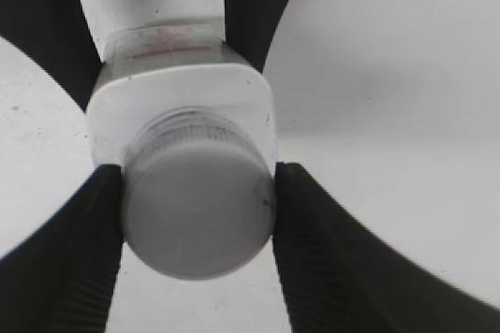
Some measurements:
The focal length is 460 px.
- my fingertips and the white screw cap at pixel (195, 218), less than 0.8 inches apart?
a. No
b. Yes
- b.
